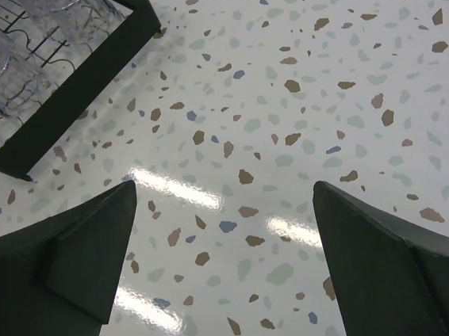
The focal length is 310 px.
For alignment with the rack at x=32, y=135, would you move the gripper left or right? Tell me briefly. In this image, the rack at x=32, y=135 sits on the gripper's left.
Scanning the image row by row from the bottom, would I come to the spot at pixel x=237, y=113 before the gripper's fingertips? No.
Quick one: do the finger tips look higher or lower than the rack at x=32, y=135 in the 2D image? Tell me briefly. In the 2D image, the finger tips appear lower than the rack at x=32, y=135.
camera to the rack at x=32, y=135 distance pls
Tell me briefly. The rack at x=32, y=135 appears at a camera distance of 35.9cm.
